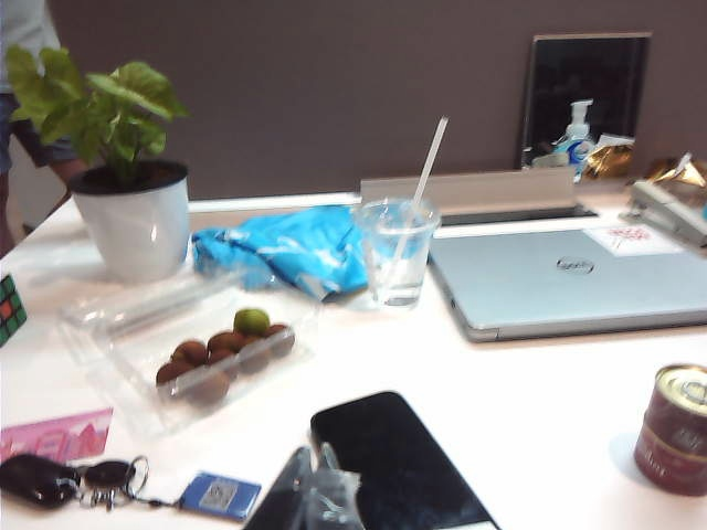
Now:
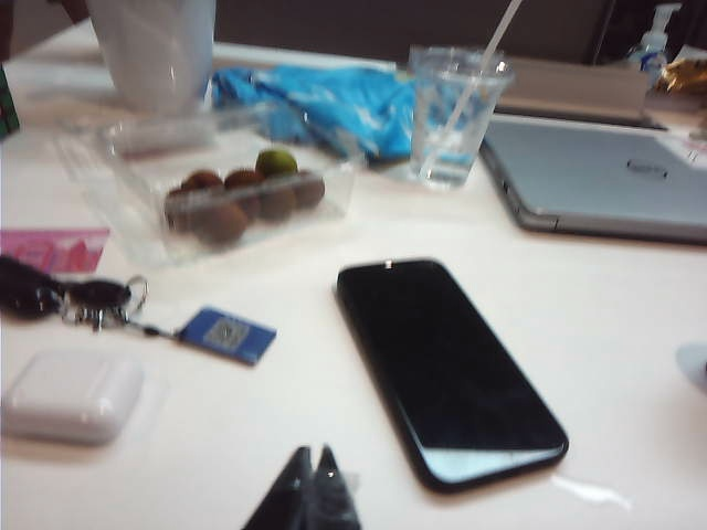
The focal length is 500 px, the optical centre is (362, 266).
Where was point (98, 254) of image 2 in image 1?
[105, 433]
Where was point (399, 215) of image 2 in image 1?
[362, 346]
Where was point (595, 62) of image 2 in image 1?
[524, 162]
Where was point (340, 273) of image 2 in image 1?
[313, 417]
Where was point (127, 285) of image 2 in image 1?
[132, 463]
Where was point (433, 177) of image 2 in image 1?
[390, 302]
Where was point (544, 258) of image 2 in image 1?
[490, 368]
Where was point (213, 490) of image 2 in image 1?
out of view
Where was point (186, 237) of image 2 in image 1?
[178, 405]
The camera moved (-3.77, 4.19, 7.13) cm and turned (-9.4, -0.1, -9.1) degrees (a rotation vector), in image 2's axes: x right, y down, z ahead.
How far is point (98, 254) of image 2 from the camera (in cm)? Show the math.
Match in image 1: (105, 433)
Lens distortion: small
Corrected for the turn = (105, 433) rotated by (9.4, 0.1, 9.1) degrees = (99, 306)
Parallax in y = 306 - 254 = 52 px
Pixels from centre = 306 - 266 = 40 px
Depth = (focal length · move down - pixels from centre · move ahead) / parallax = (500 · 4.19 - 40 · 7.13) / 52 = (2095 - 285.2) / 52 = 1809.8 / 52 = 34.8 cm
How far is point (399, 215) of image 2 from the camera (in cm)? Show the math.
Match in image 1: (362, 346)
Lens distortion: small
Corrected for the turn = (362, 346) rotated by (9.4, 0.1, 9.1) degrees = (357, 263)
Parallax in y = 263 - 215 = 48 px
Pixels from centre = 263 - 266 = -3 px
Depth = (focal length · move down - pixels from centre · move ahead) / parallax = (500 · 4.19 - (-3) · 7.13) / 48 = (2095 - (-21.39)) / 48 = 2116.39 / 48 = 44.1 cm
